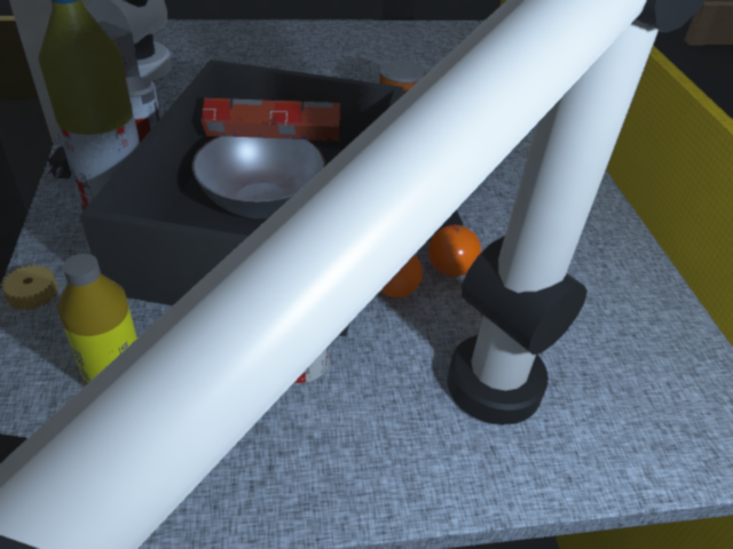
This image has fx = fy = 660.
The depth of the gear at (30, 287) is 76.5 cm.
The plug at (58, 165) appears at a camera distance of 94.1 cm.
The distance from the box at (272, 119) to the gear at (30, 287) is 37.7 cm.
